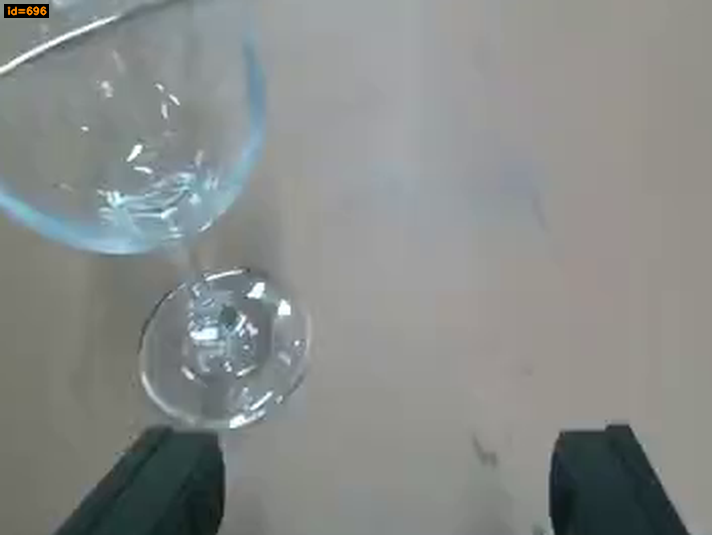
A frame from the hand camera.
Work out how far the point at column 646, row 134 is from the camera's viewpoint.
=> about 370 millimetres
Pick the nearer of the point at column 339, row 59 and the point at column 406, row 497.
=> the point at column 406, row 497
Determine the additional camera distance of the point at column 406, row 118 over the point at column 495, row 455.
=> about 92 millimetres
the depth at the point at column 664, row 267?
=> about 331 millimetres
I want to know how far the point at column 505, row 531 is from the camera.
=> about 279 millimetres
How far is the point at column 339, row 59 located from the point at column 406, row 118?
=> about 55 millimetres
